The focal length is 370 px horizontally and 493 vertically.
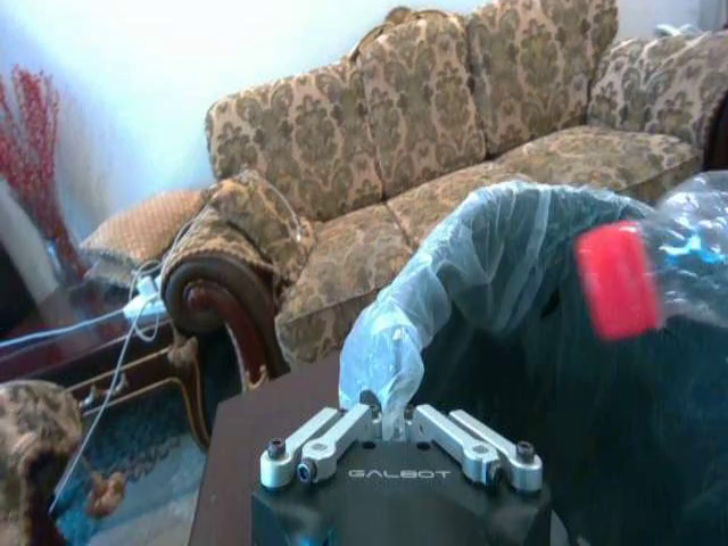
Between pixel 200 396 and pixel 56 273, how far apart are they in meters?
0.970

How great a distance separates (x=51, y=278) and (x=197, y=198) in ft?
3.294

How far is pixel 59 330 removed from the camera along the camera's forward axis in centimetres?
139.4

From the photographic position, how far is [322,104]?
1662 mm

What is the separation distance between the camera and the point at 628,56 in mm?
1648

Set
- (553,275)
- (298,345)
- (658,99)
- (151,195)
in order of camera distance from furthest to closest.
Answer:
1. (151,195)
2. (658,99)
3. (298,345)
4. (553,275)

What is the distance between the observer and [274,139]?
5.394 ft

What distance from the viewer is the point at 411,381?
6.58 inches

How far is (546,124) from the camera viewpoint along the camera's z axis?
5.832 feet

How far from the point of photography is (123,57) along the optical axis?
1714 millimetres

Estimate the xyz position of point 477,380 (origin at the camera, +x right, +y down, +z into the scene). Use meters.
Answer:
(0.079, 0.059, 0.270)

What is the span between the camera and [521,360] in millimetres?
274

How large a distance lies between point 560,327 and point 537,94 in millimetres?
1759

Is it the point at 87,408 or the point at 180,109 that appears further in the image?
the point at 180,109

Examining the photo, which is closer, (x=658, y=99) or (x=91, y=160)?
(x=658, y=99)

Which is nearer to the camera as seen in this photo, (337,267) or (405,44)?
(337,267)

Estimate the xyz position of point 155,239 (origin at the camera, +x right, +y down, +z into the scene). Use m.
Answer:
(-0.859, -0.103, 1.469)

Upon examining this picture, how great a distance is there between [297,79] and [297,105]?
0.297 feet

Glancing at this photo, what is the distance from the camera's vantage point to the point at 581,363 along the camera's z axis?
0.863 ft

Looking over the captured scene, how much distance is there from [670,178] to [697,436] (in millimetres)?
1426

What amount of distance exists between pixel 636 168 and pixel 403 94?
0.952m

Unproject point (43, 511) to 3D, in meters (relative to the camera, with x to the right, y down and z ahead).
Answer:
(-0.677, 0.371, 0.759)

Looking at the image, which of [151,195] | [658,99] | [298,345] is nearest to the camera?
[298,345]
